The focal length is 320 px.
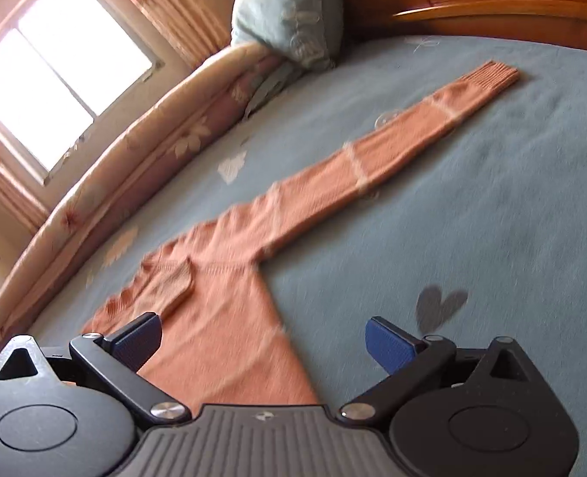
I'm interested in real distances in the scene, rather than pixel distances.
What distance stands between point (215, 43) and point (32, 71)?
1578mm

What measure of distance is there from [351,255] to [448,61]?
1.183ft

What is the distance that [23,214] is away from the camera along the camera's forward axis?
1.95 m

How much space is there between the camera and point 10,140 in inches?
72.59

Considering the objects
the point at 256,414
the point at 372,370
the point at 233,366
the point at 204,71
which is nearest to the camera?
the point at 256,414

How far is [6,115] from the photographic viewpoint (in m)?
1.77

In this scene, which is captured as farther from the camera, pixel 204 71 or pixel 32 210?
pixel 32 210

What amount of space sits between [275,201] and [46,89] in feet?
8.83

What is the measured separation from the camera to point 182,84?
0.85m

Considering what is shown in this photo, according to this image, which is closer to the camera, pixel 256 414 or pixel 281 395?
pixel 256 414

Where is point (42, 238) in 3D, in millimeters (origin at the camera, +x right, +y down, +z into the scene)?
(-845, -4, 854)

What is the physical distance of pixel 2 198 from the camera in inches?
70.94

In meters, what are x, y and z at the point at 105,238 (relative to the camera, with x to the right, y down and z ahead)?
(-0.602, -0.003, 0.917)

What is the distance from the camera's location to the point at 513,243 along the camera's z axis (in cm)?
18.1

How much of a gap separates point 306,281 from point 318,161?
7.41 inches

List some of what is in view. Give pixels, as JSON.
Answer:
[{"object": "window", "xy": [58, 71]}]

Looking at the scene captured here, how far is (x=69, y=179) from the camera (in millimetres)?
2139

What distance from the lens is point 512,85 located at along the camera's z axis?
27.6 centimetres
